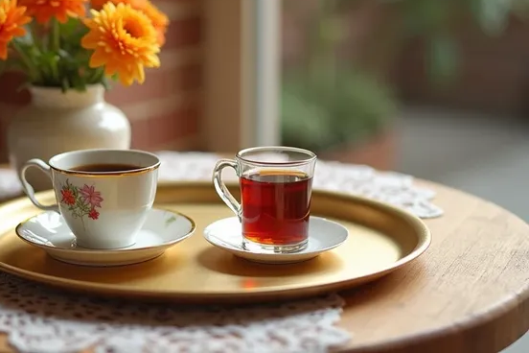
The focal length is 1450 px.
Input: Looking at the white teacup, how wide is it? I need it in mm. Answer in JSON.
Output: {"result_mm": 108}
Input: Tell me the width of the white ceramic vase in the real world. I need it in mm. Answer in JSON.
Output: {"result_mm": 112}
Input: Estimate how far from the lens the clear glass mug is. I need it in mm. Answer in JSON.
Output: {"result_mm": 1165}
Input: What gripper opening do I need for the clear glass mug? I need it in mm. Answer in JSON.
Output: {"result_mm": 86}
